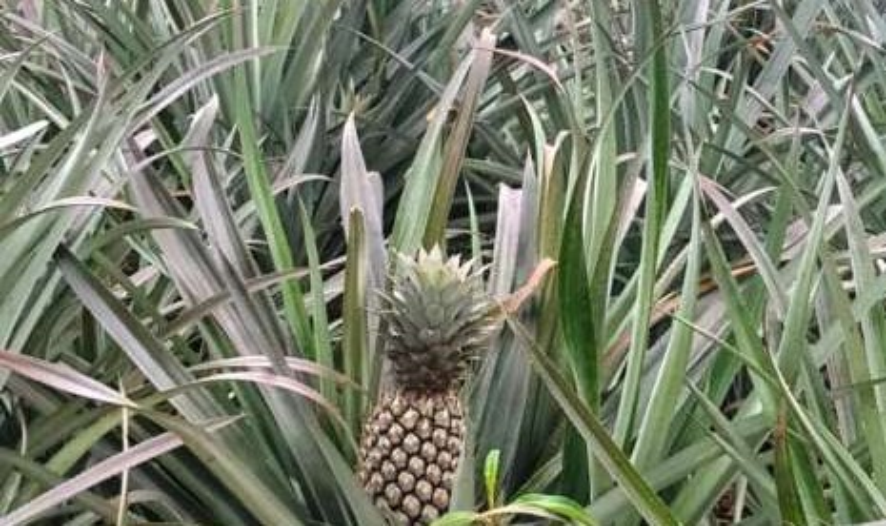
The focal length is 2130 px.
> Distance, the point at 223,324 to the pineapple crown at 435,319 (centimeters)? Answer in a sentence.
As the crow flies, the point at 223,324 to the pineapple crown at 435,319 is 27 cm.
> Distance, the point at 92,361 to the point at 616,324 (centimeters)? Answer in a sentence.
As the crow flies, the point at 92,361 to the point at 616,324 is 61 cm.
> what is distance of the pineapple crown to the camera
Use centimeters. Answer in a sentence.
Along the camera's viewing axis, the pineapple crown is 219 cm out.
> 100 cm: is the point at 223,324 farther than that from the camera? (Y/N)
Y
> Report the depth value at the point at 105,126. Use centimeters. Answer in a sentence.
The picture puts the point at 105,126 at a depth of 240 cm.
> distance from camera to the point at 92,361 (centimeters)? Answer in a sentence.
The point at 92,361 has a depth from the camera of 249 cm.
